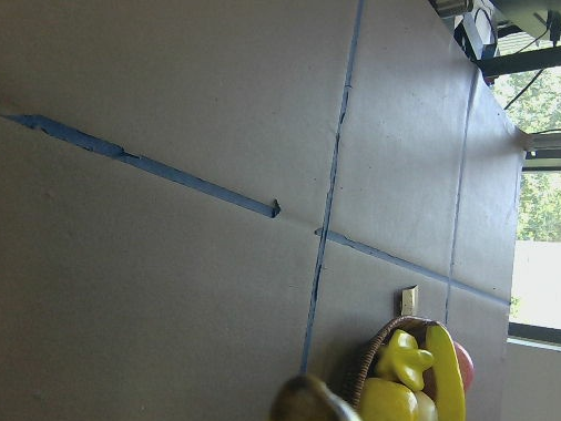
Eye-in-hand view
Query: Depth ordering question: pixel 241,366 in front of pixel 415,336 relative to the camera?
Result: yes
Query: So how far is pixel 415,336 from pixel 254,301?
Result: About 11.4 in, straight-line.
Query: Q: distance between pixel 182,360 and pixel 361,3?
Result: approx 18.2 in
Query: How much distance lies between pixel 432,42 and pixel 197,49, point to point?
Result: Close to 19.9 in.
